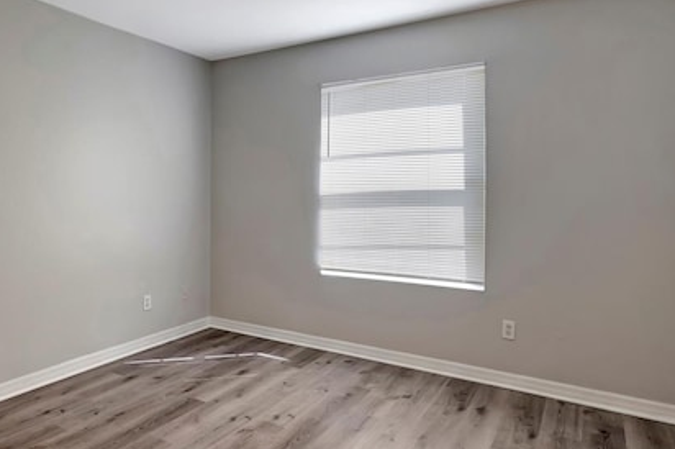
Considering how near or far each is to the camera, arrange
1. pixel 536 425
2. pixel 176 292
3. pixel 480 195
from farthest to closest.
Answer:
pixel 176 292 > pixel 480 195 > pixel 536 425

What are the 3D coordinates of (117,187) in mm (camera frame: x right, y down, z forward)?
(-1737, -289, 3684)

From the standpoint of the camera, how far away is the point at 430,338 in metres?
3.83

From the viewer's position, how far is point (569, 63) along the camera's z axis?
130 inches

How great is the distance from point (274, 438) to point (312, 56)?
296 cm

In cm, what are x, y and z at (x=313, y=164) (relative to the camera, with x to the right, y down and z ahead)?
(-22, -52, 423)

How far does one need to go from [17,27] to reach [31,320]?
1.93 m

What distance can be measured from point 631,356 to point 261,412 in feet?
7.28

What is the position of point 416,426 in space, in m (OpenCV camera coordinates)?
(0.42, 1.12, 2.95)

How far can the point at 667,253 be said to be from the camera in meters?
3.14

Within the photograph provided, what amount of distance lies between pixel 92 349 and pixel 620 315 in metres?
3.53

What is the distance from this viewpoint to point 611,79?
10.5 ft

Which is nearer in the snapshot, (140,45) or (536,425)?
(536,425)

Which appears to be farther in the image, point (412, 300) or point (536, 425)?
point (412, 300)

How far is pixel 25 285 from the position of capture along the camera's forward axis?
3046mm

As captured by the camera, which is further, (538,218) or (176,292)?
(176,292)

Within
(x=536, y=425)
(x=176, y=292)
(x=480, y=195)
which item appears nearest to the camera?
(x=536, y=425)

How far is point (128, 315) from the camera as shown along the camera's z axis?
3.85 metres

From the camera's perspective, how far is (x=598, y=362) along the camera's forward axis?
334cm

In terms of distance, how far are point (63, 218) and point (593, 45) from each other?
365cm

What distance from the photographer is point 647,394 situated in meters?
3.24

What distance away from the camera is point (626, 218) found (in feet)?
10.6

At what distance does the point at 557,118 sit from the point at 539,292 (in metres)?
1.13
